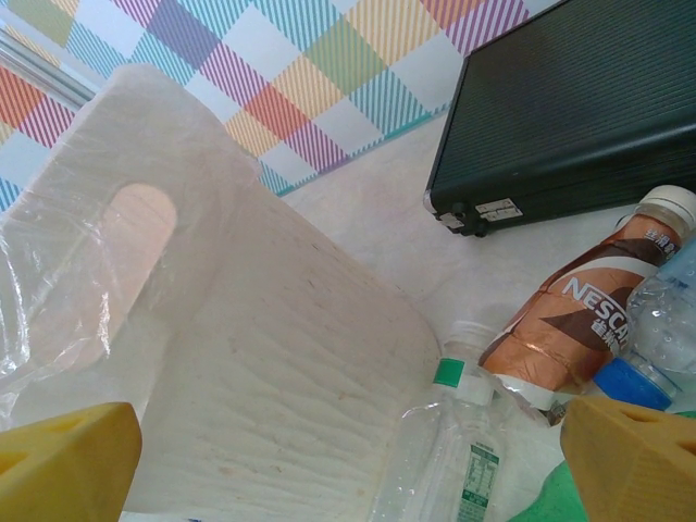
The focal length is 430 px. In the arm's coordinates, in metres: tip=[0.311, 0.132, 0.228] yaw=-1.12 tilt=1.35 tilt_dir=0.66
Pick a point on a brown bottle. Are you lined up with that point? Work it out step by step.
Brown bottle: pixel (576, 314)
Where the gripper would land if lowered vertically: below the image
Offset right in the image ≈ 0.027 m
Offset up in the image ≈ 0.107 m
Image right, in the arm's axes = (cos(yaw), sin(yaw)) = (cos(-1.12), sin(-1.12)) = (0.436, -0.900)
Image up, in the arm's axes = (-sin(yaw), cos(yaw)) = (0.900, 0.436)
Move = offset right × image right + offset up × image up = 0.027 × (0.436, -0.900) + 0.107 × (0.900, 0.436) = (0.108, 0.022) m
Target = tip + move = (0.311, 0.132) + (0.108, 0.022) = (0.419, 0.154) m
Length of the move = √(0.108² + 0.022²) = 0.110 m
Lined up (within 0.02 m)? 0.110 ≥ 0.02, so no
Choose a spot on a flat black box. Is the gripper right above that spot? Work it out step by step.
Flat black box: pixel (576, 109)
Where the gripper would land if lowered vertically: below the image
Offset right in the image ≈ 0.092 m
Offset up in the image ≈ 0.248 m
Image right, in the arm's axes = (cos(yaw), sin(yaw)) = (cos(-1.12), sin(-1.12)) = (0.436, -0.900)
Image up, in the arm's axes = (-sin(yaw), cos(yaw)) = (0.900, 0.436)
Move = offset right × image right + offset up × image up = 0.092 × (0.436, -0.900) + 0.248 × (0.900, 0.436) = (0.263, 0.025) m
Target = tip + move = (0.311, 0.132) + (0.263, 0.025) = (0.574, 0.157) m
Length of the move = √(0.263² + 0.025²) = 0.264 m
Lined up (within 0.02 m)? 0.264 ≥ 0.02, so no
